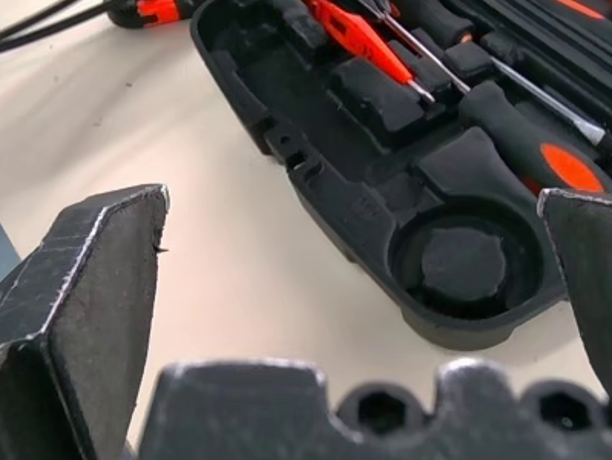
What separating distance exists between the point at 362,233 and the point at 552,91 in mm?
119

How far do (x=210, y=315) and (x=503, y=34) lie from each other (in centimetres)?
19.2

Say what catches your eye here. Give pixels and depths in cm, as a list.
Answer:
- slim orange screwdriver [359, 36]: 29.8 cm

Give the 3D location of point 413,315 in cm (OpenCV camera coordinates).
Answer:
(3.8, 3.0, 22.0)

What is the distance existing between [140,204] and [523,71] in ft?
0.813

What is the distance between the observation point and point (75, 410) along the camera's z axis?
6.5 cm

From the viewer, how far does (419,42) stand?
0.986 ft

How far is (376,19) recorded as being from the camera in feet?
0.928

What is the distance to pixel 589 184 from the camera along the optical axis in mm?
237

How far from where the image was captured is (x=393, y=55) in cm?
29.0

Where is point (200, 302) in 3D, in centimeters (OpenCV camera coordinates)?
(-4.4, 3.0, 26.1)

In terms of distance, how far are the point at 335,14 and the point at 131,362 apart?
10.24 inches

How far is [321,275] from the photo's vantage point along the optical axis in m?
0.260

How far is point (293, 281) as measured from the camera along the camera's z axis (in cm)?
26.0

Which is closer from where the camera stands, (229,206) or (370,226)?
(370,226)

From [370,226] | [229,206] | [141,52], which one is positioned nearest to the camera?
[370,226]

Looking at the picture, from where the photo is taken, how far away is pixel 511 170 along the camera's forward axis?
0.246m
